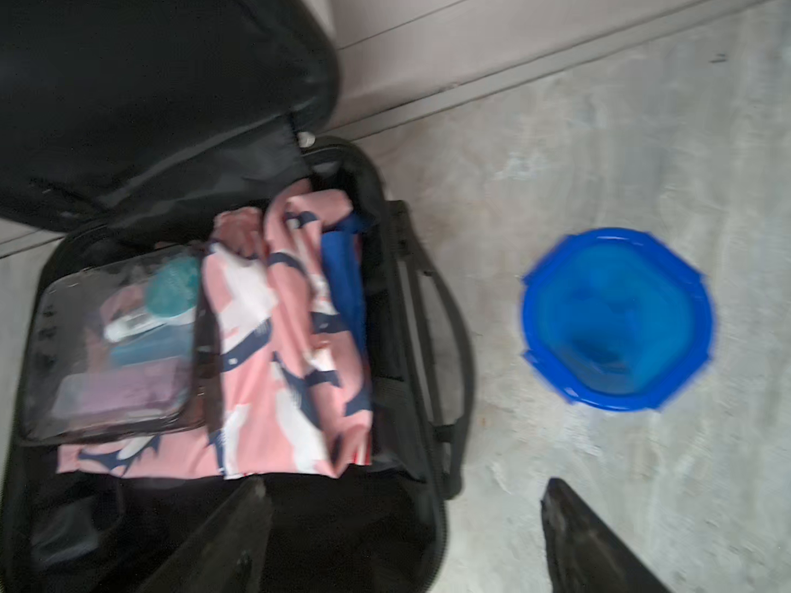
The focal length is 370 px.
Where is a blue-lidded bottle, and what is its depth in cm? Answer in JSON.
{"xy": [618, 312], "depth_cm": 20.0}
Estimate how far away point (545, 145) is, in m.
0.358
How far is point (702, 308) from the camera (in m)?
0.174
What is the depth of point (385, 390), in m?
0.287
